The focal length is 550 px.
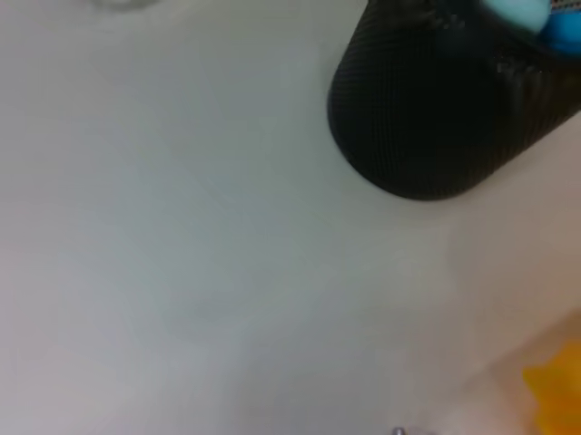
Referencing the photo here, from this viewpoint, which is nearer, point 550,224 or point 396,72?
point 396,72

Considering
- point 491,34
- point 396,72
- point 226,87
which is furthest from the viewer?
point 226,87

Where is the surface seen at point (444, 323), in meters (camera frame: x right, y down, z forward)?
(0.057, 0.041, 0.215)

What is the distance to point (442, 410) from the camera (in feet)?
0.674

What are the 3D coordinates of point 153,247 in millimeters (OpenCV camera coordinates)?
(-52, 11, 203)

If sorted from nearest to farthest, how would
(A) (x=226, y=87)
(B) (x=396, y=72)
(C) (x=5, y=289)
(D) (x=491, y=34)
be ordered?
(D) (x=491, y=34) → (B) (x=396, y=72) → (C) (x=5, y=289) → (A) (x=226, y=87)

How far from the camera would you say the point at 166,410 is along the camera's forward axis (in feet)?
0.617

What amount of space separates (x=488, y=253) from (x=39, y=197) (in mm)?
175

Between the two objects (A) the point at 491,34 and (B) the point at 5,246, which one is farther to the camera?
(B) the point at 5,246

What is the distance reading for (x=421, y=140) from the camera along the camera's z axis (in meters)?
0.185

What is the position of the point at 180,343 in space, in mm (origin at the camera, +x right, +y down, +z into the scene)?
(-41, 44, 195)

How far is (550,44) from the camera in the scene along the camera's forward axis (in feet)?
0.441

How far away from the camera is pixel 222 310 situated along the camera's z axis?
0.201 meters

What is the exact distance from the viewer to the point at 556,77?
0.144m

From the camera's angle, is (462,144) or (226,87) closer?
(462,144)

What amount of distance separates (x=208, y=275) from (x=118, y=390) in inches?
1.91

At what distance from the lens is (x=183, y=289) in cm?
20.0

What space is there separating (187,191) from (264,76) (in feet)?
0.198

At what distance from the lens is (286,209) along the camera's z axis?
216 millimetres

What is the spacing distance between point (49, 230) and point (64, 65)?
0.219 feet

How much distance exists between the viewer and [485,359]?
214mm

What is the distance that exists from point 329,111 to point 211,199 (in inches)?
2.41

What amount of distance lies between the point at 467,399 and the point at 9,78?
211 mm
